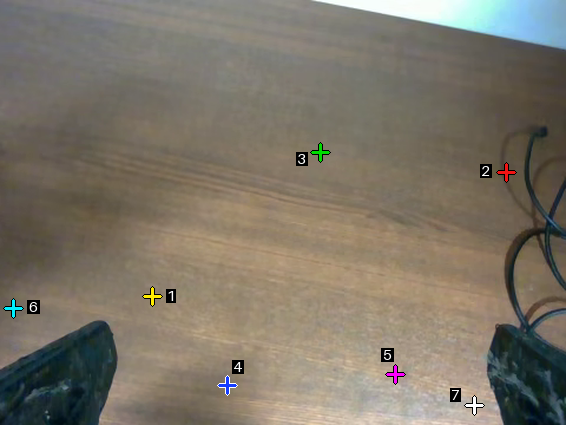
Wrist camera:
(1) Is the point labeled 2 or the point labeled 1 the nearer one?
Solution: the point labeled 1
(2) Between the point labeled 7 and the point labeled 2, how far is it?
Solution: 320 mm
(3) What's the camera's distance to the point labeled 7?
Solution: 390 mm
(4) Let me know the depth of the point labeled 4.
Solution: 389 mm
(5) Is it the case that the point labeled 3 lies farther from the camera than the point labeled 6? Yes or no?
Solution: yes
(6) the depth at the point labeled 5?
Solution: 400 mm
